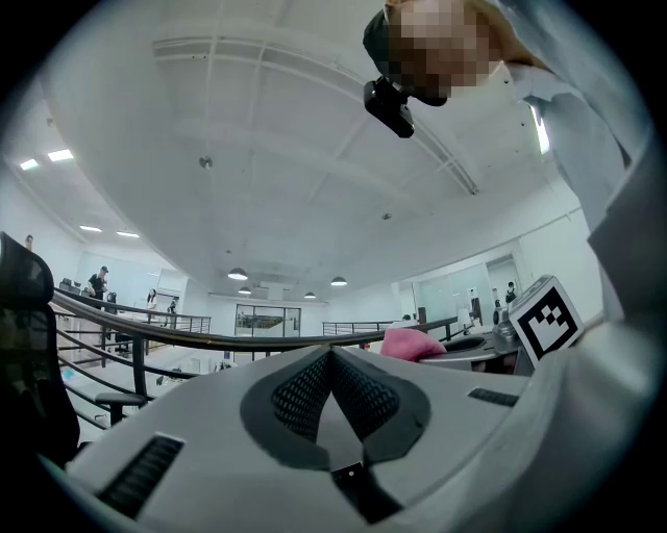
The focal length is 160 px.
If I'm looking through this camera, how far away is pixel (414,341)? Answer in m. 0.192 metres.
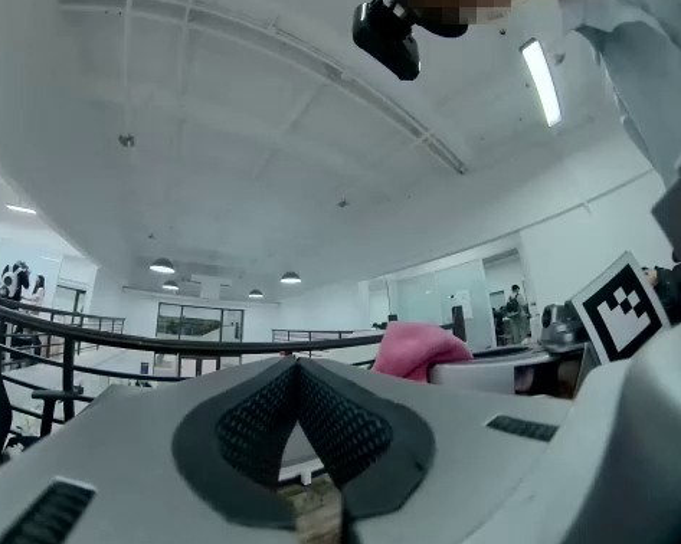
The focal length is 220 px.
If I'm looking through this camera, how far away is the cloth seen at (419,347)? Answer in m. 0.199 metres.
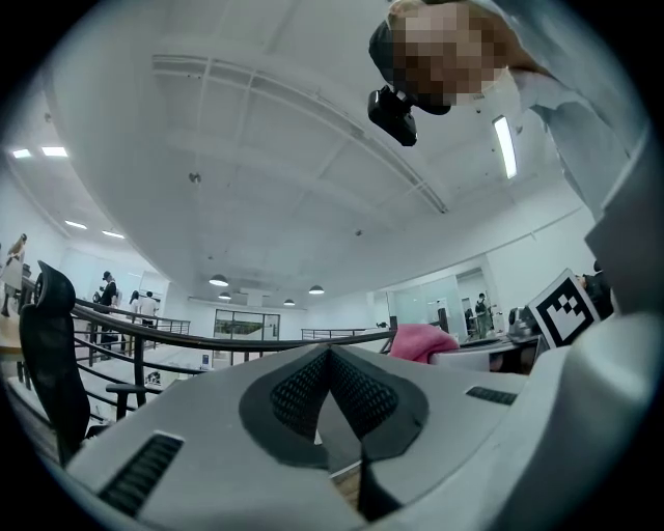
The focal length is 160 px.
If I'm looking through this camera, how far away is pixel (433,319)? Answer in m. 4.554 metres.
